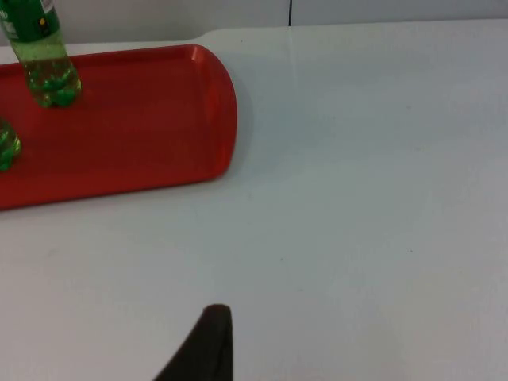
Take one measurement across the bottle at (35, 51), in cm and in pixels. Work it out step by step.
Real span ≈ 5.3 cm
Edges: (17, 58), (62, 43)
Span in pixels = sqrt((62 - 17)^2 + (58 - 43)^2) = 47 px
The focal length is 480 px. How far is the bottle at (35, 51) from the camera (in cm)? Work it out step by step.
Depth = focal length * real span / span in pixels = 480 * 5.3 / 47 = 54.1 cm
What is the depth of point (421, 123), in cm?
58.3
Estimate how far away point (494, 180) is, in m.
0.521
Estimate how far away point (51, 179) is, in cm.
52.9
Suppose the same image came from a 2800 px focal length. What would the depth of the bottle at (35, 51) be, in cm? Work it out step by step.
Depth = focal length * real span / span in pixels = 2800 * 5.3 / 47 = 315.7 cm
